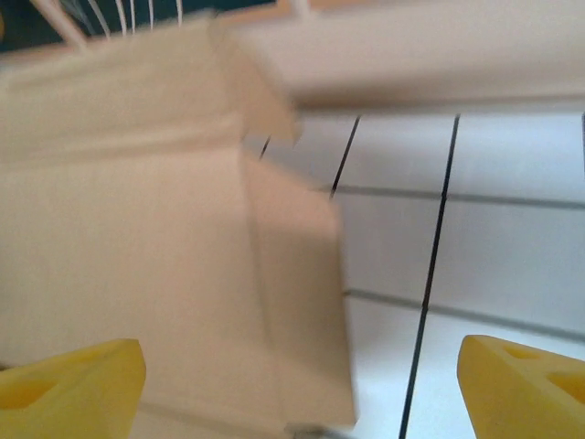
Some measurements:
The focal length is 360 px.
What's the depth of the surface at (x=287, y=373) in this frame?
It's about 7.4 in away.

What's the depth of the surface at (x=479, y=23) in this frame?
It's about 12.2 in away.

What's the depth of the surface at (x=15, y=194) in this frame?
It's about 9.1 in away.

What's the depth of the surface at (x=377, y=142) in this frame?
It's about 14.3 in away.

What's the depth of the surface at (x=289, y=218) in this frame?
It's about 6.4 in away.

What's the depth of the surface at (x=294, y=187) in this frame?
It's about 6.2 in away.

